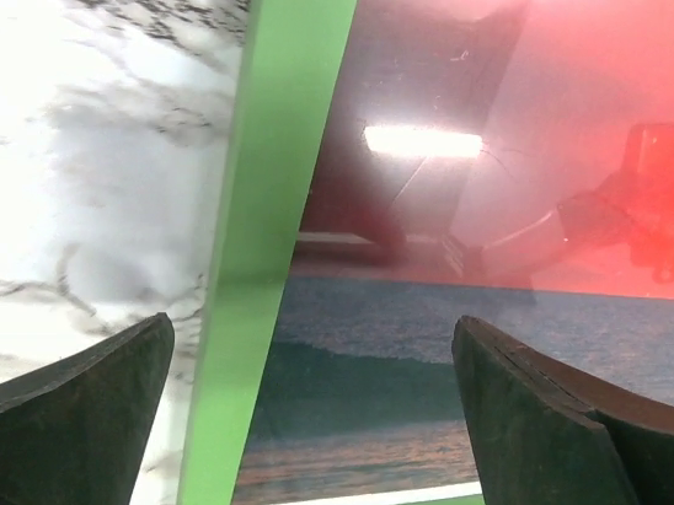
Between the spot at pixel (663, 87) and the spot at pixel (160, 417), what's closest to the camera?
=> the spot at pixel (663, 87)
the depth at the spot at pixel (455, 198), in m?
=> 0.165 m
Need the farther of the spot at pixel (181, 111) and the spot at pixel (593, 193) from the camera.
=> the spot at pixel (593, 193)
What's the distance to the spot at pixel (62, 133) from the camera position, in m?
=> 0.125 m
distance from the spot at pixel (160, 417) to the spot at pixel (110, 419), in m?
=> 0.092 m
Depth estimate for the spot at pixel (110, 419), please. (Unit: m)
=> 0.106 m
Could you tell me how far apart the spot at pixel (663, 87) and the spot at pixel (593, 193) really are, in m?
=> 0.040 m
